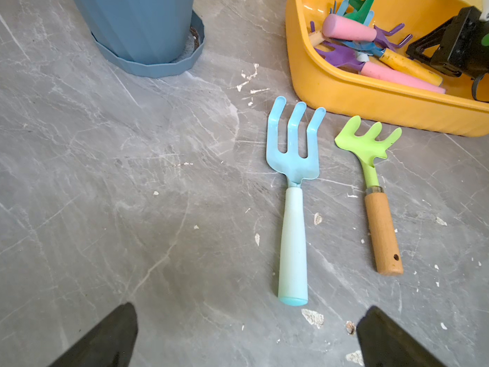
How much left-right adjustment before the fingers are lined up with the blue rake at 292,237 (cm)? Answer: Right: 4.6 cm.
